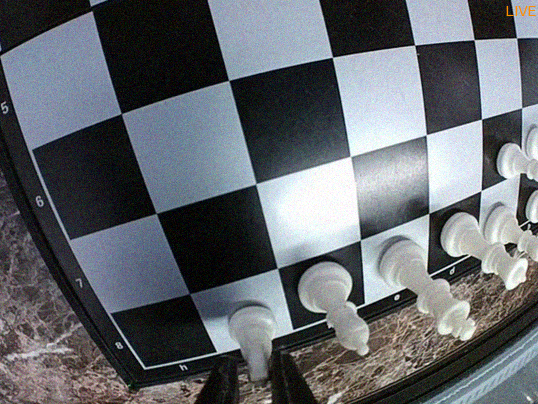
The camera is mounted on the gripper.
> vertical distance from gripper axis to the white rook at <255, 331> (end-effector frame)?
up 4 millimeters
